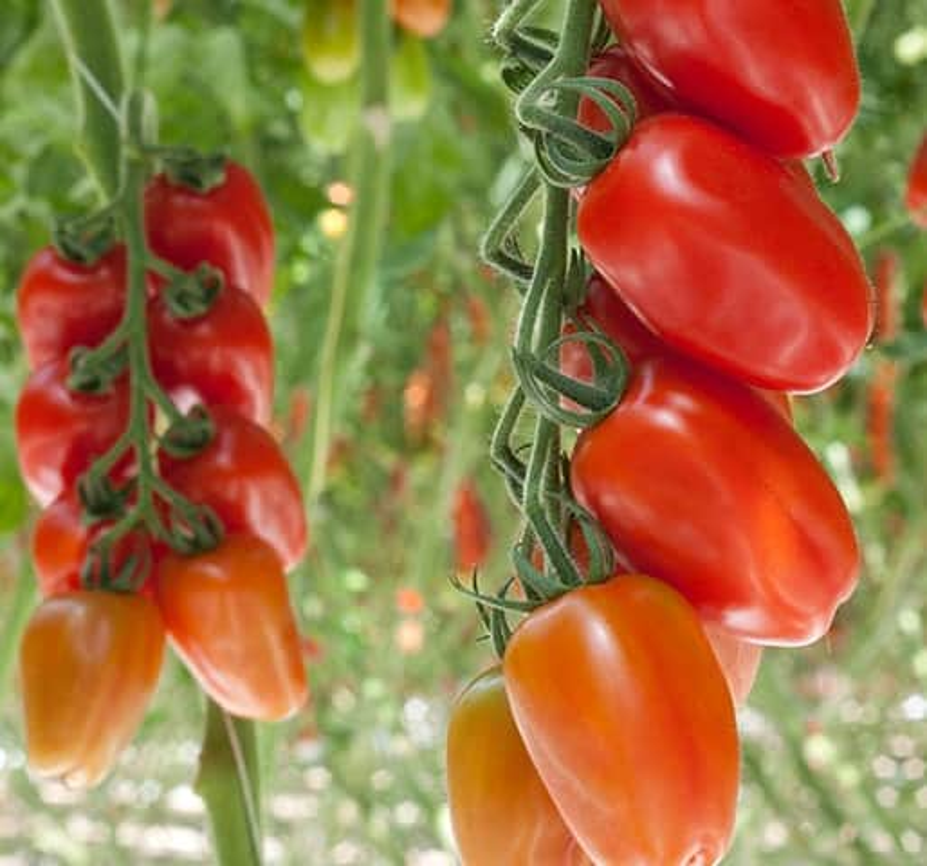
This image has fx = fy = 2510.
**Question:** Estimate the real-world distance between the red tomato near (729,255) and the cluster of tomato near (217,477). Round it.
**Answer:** About 23 centimeters

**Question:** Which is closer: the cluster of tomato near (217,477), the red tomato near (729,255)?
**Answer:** The red tomato

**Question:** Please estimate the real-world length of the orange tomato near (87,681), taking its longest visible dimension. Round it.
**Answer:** About 5 centimeters

